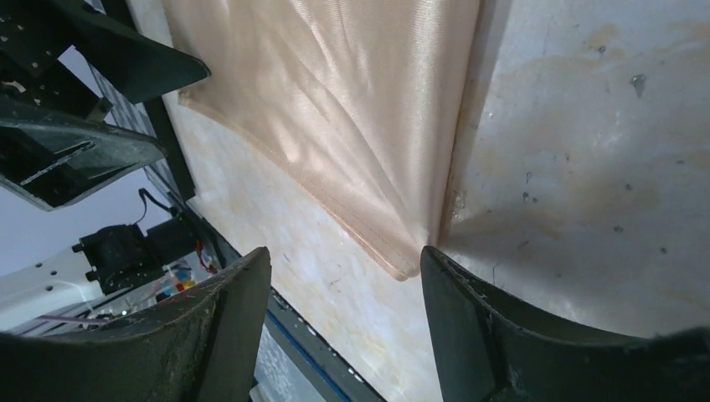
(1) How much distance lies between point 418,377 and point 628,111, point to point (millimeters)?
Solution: It comes to 190 mm.
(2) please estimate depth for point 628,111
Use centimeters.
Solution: That's 8.0 cm.
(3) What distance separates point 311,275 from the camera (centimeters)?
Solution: 28.3 cm, roughly.
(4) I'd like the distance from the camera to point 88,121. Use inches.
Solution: 7.4 in, roughly.
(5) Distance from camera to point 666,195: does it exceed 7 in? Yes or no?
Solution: No
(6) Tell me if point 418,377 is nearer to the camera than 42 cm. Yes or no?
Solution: Yes
